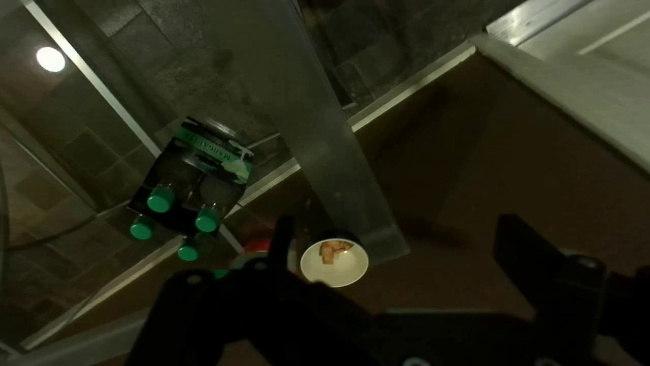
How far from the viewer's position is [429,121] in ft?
3.500

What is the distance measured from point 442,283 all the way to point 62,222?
66.50 inches

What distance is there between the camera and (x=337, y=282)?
65.7 cm

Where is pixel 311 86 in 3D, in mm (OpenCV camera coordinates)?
(-23, -140, 525)

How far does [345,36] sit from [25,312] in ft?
6.949

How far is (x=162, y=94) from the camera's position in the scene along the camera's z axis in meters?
1.335

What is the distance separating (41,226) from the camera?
64.99 inches

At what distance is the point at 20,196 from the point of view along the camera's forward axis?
5.107 feet

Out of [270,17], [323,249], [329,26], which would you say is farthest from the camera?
[329,26]

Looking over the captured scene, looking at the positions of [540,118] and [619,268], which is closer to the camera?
[619,268]

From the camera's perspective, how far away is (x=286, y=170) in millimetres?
1498

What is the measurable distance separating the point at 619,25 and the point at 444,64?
469 mm

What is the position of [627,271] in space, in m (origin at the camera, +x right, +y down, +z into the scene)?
(0.398, 0.114, 0.494)

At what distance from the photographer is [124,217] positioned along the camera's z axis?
163.3 centimetres

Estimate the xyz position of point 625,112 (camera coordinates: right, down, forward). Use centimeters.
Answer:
(56.1, -13.8, 70.1)

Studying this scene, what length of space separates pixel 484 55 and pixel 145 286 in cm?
165.1

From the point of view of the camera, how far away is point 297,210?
1.276m

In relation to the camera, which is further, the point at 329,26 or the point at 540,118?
the point at 329,26

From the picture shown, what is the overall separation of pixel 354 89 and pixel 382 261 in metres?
0.773

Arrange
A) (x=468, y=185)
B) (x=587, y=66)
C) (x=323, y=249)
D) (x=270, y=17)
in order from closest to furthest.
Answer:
1. (x=270, y=17)
2. (x=323, y=249)
3. (x=468, y=185)
4. (x=587, y=66)

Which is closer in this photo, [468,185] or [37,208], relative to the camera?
[468,185]

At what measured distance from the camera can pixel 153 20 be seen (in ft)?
3.903

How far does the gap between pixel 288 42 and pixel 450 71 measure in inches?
34.93
